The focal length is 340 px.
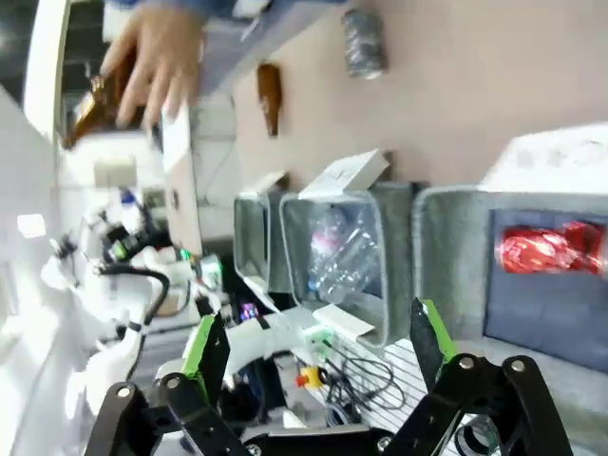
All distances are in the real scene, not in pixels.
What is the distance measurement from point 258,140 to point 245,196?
0.678 feet

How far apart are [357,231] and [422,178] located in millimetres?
151

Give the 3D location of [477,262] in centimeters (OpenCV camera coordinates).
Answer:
(21.0, 3.5, 38.4)

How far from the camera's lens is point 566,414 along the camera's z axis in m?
0.239

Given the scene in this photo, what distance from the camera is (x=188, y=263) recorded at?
2013 mm

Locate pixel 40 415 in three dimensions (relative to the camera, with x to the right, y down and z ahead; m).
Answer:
(-2.353, 1.624, 2.128)

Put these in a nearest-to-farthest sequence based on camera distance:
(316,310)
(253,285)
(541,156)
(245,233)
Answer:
(541,156)
(316,310)
(253,285)
(245,233)

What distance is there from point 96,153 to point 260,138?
485.8 cm

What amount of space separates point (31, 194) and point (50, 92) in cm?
159.4

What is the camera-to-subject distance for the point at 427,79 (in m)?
0.425

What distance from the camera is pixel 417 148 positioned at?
46.8 centimetres

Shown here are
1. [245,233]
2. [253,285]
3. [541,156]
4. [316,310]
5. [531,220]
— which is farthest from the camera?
[245,233]

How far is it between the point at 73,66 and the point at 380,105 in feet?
17.740

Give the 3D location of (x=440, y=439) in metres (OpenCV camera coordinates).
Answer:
(0.033, 0.050, 0.070)

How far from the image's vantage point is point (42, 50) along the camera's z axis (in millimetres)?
3375

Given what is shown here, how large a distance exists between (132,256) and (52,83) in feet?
15.868

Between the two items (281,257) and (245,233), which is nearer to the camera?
(281,257)

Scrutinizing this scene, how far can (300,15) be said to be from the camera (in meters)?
2.217

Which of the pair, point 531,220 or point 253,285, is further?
point 253,285

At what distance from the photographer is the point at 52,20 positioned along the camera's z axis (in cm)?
332.4

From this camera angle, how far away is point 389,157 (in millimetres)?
520

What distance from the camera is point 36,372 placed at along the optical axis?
7.884 ft

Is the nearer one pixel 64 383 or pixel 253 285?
pixel 253 285
